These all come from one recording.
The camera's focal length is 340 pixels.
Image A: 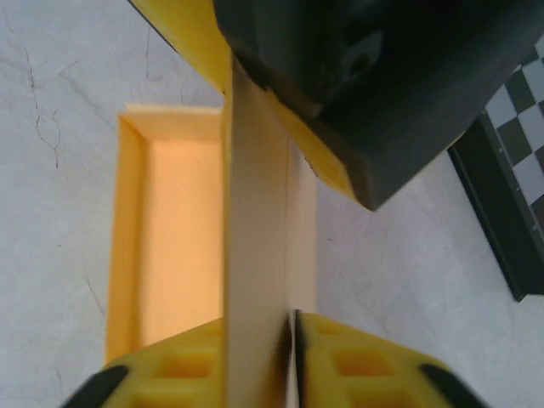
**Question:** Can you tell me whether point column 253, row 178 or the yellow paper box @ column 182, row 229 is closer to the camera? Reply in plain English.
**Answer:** Point column 253, row 178 is in front.

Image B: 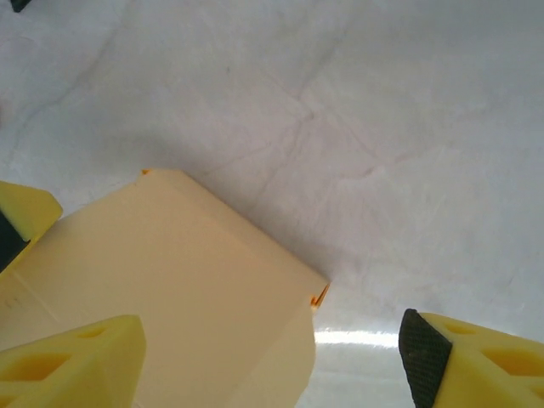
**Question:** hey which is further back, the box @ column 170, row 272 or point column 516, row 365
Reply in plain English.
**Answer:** Looks like the box @ column 170, row 272.

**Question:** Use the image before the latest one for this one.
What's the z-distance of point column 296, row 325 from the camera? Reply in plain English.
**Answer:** Maybe 0.082 m.

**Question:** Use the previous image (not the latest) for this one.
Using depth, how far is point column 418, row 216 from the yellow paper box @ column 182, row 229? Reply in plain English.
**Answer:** approx 0.215 m

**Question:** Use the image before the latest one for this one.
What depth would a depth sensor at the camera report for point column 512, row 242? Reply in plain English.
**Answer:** 0.324 m.

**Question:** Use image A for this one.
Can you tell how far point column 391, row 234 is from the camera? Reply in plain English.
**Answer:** It's about 0.293 m away.

